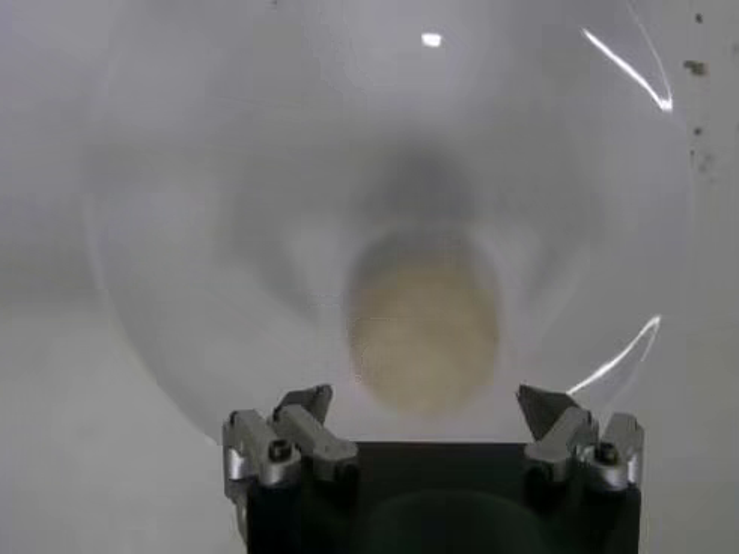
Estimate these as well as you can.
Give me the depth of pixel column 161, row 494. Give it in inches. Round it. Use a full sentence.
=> From where the picture was taken, pixel column 161, row 494 is about 11 in away.
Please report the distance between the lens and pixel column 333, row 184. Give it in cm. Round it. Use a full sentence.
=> From where the picture was taken, pixel column 333, row 184 is about 27 cm away.
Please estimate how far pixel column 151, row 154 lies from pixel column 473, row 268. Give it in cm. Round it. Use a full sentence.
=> Pixel column 151, row 154 and pixel column 473, row 268 are 18 cm apart.
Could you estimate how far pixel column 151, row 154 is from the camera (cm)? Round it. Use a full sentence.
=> The camera sees pixel column 151, row 154 at a depth of 26 cm.
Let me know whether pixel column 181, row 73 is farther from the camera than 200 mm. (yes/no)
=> yes
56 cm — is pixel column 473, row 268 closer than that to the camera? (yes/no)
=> yes
